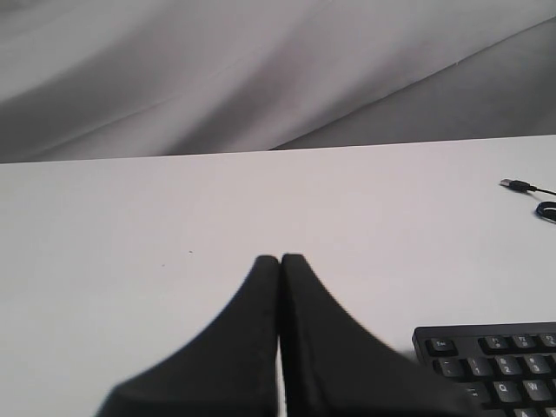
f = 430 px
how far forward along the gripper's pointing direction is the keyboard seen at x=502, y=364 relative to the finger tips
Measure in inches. The keyboard is 4.7 inches ahead.
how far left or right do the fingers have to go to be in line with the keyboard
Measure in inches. About 5.6 inches to the right.
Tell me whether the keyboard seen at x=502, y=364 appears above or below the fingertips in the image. In the image, the keyboard seen at x=502, y=364 is below the fingertips.
